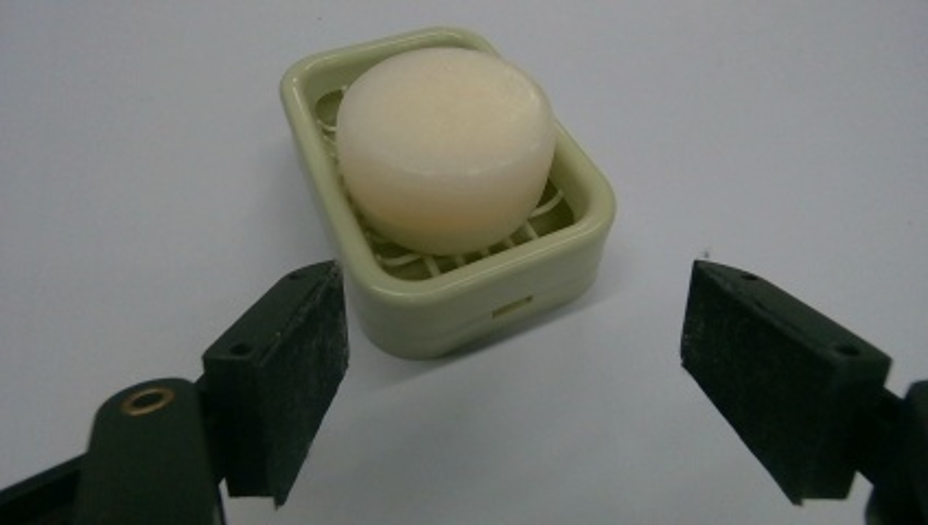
What would you say the width of the cream-coloured round soap-like ball is, in cm?
Answer:
6.2
the depth at the soap dish, in cm?
Answer:
12.7
Checking: how far is the cream-coloured round soap-like ball from my camera right now, in cm?
Answer:
13.3
